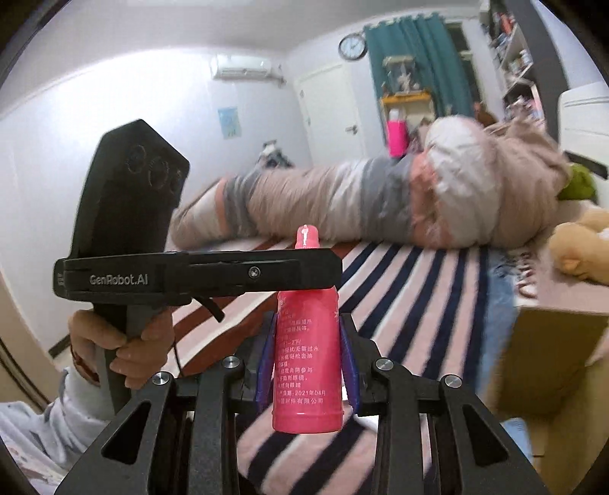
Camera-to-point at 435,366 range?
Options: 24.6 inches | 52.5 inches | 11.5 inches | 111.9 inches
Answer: 11.5 inches
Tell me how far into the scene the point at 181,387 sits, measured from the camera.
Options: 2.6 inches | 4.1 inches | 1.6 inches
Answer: 2.6 inches
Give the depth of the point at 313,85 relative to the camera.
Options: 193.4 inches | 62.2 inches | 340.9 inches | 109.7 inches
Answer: 109.7 inches
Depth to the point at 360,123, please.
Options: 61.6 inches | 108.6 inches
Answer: 108.6 inches
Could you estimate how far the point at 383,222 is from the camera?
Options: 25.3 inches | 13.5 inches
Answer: 25.3 inches
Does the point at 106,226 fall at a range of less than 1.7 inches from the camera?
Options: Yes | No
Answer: No
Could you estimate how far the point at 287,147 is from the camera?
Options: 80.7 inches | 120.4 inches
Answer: 120.4 inches
